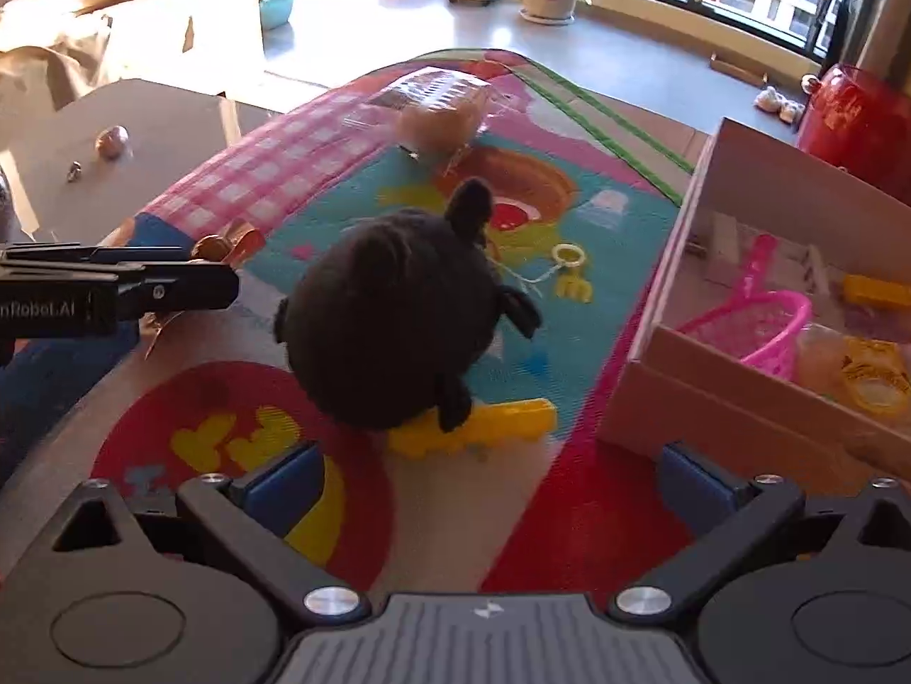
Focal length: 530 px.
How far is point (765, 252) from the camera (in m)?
0.271
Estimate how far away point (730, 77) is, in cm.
218.6
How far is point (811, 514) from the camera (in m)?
0.076
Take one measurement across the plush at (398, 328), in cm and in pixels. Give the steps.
True size: about 8.3 cm
Endpoints: (292, 372), (506, 284)
Apparent size = sqrt((506 - 292)^2 + (372 - 284)^2) = 231 px
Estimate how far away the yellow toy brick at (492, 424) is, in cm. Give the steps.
True size: about 6.6 cm
Endpoints: (386, 440), (557, 415)
Apparent size = sqrt((557 - 386)^2 + (440 - 415)^2) = 173 px
Depth = focal length * true size / apparent size = 530 * 6.6 / 173 = 20.2 cm
